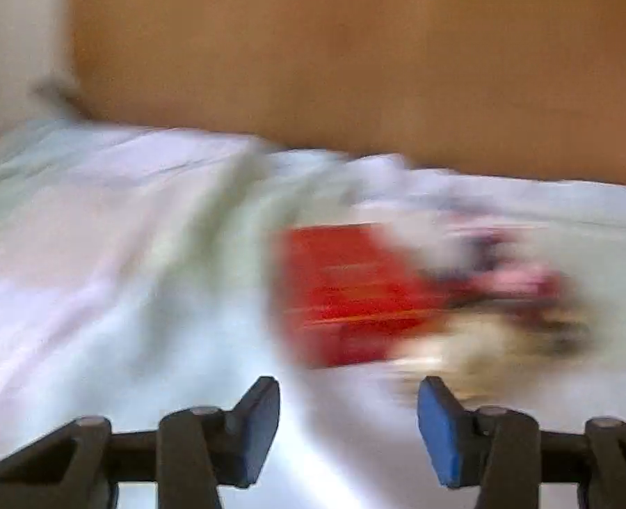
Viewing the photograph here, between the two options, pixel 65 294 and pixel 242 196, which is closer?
pixel 65 294

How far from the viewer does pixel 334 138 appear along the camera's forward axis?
0.454 metres

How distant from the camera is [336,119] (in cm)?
44.3

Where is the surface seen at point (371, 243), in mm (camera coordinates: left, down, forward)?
(-31, -6, 279)

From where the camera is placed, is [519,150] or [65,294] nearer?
[65,294]

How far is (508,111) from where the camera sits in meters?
0.411

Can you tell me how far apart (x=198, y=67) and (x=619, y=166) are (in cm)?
39.8

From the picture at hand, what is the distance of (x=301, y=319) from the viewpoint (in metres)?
0.226

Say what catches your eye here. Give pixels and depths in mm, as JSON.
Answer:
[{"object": "pale bed sheet", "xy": [47, 265], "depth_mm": 302}, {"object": "flat red box", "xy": [343, 300], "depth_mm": 232}]

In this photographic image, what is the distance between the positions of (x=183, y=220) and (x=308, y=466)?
0.185 m

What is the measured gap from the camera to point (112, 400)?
0.201 meters

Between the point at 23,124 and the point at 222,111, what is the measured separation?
0.823 feet

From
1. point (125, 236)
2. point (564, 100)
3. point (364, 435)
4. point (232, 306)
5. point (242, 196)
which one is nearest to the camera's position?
point (364, 435)

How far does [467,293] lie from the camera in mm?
241

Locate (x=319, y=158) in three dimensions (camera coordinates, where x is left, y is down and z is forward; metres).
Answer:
(-0.005, -0.081, 0.432)

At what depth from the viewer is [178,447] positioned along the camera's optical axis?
0.270 ft

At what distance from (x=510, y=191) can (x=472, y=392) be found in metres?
0.239

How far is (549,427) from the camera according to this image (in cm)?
19.3
